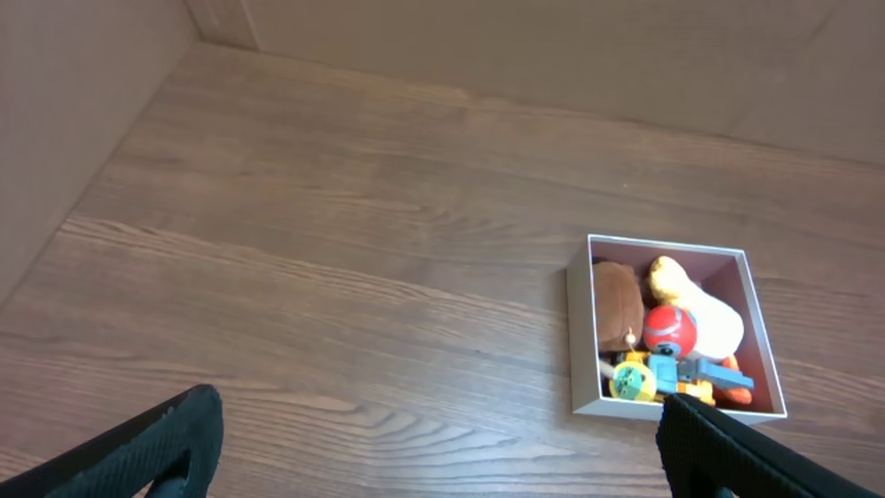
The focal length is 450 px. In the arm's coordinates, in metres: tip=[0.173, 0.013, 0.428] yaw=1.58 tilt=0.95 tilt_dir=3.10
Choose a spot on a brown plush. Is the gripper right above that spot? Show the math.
Brown plush: pixel (618, 309)
Where the gripper would land: (409, 474)
Offset right in the picture: about 0.223 m
Offset up in the picture: about 0.167 m
Picture right, in the arm's axes = (cos(yaw), sin(yaw)) = (cos(1.58), sin(1.58)) = (-0.009, 1.000)
Picture up, in the arm's axes = (-sin(yaw), cos(yaw)) = (-1.000, -0.009)
Move = offset right * picture right + offset up * picture up = 0.223 * (-0.009, 1.000) + 0.167 * (-1.000, -0.009) = (-0.169, 0.221) m
New position = tip + move = (0.173, 0.013) + (-0.169, 0.221) = (0.004, 0.234) m
Length of the move = sqrt((-0.169)^2 + 0.221^2) = 0.278 m
Lined up (within 0.02 m)? 0.278 >= 0.02, so no
